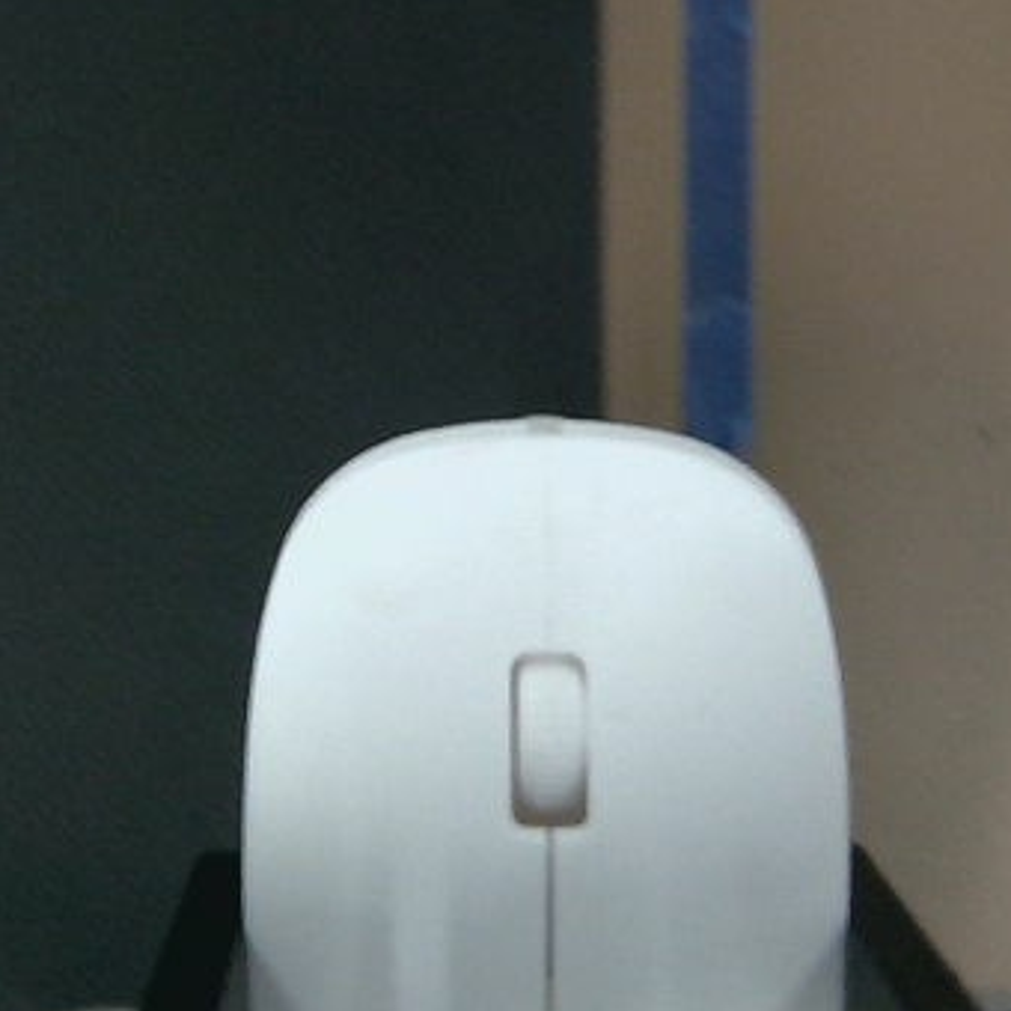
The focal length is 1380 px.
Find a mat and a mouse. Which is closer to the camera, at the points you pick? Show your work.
Mat: at (7, 239), depth ≈ 19.1 cm
Mouse: at (545, 780), depth ≈ 12.7 cm
Comparison: 12.7 < 19.1
Answer: mouse
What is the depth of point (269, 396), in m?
0.191
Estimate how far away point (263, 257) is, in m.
0.191
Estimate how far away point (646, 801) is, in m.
0.128
